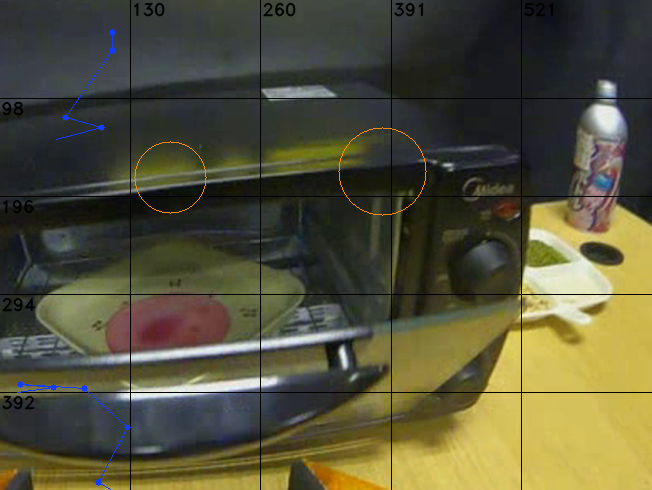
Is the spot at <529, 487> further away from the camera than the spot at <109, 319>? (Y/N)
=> N
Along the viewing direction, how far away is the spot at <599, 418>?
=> 31.1 cm
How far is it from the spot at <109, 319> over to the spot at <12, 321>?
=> 7.2 cm
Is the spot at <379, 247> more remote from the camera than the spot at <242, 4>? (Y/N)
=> N
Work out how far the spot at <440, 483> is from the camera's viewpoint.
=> 27.1 cm
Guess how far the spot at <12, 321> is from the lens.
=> 30.4 cm
